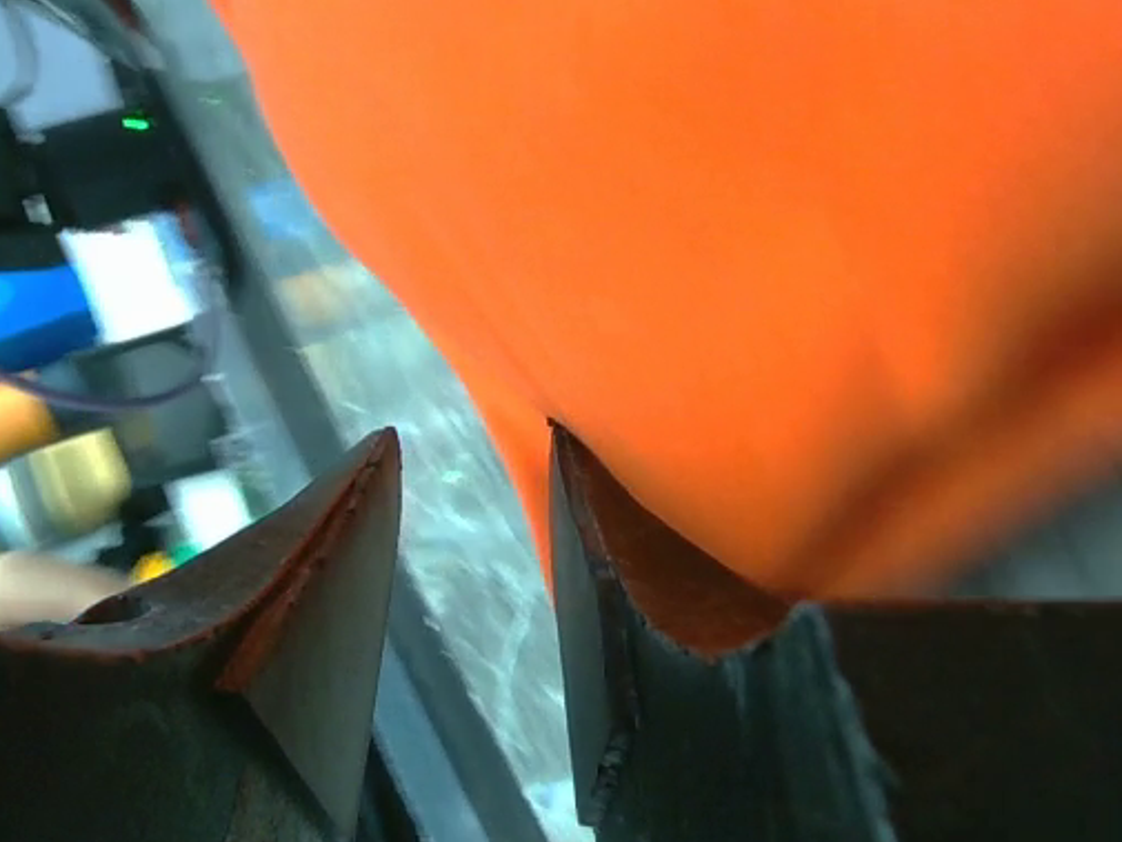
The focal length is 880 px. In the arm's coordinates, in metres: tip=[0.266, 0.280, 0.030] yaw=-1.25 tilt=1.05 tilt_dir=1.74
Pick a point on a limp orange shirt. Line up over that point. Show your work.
Limp orange shirt: at (760, 141)
Where the gripper would land: (533, 424)
Error right in the image ≈ 0.034 m
Error up in the image ≈ 0.071 m
Image right, in the arm's axes = (cos(yaw), sin(yaw)) = (cos(-1.25), sin(-1.25)) = (0.315, -0.949)
Image up, in the arm's axes = (-sin(yaw), cos(yaw)) = (0.949, 0.315)
Move = error right × image right + error up × image up = 0.034 × (0.315, -0.949) + 0.071 × (0.949, 0.315) = (0.078, -0.010) m
New position = tip + move = (0.266, 0.280) + (0.078, -0.010) = (0.344, 0.270) m
Distance to move = √(0.078² + (-0.010)²) = 0.079 m
Already lined up (within 0.02 m)? 0.079 ≥ 0.02, so no
